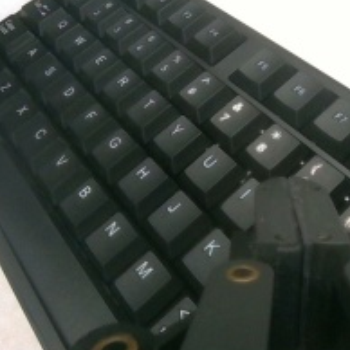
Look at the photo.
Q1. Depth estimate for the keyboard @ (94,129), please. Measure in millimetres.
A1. Around 156 millimetres.

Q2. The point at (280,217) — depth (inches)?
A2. It's roughly 3.1 inches from the lens.

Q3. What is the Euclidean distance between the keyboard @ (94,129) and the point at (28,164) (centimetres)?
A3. Close to 3.0 centimetres.

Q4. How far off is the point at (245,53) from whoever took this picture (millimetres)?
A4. Approximately 153 millimetres.

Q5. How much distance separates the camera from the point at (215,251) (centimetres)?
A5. The point at (215,251) sits about 11.3 centimetres away.

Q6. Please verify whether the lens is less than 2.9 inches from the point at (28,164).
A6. No.

